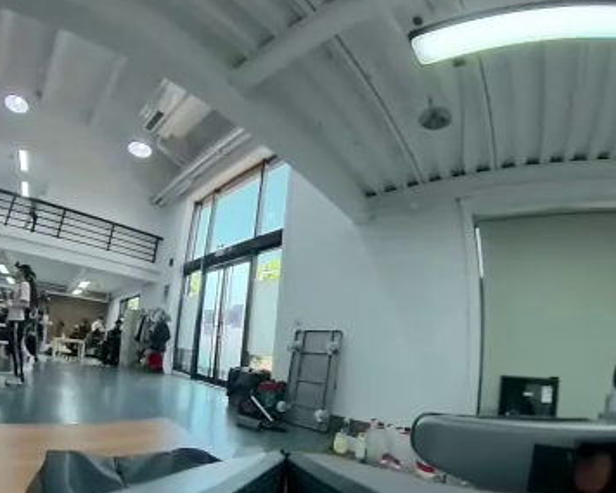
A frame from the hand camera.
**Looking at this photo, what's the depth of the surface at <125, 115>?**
The depth is 508.0 centimeters.

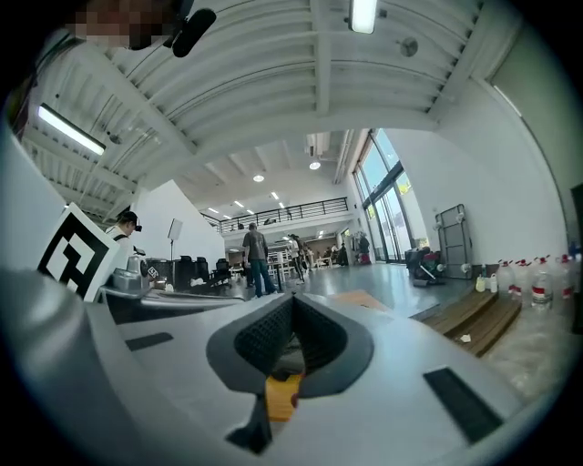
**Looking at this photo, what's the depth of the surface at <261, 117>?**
The depth is 153.5 centimeters.

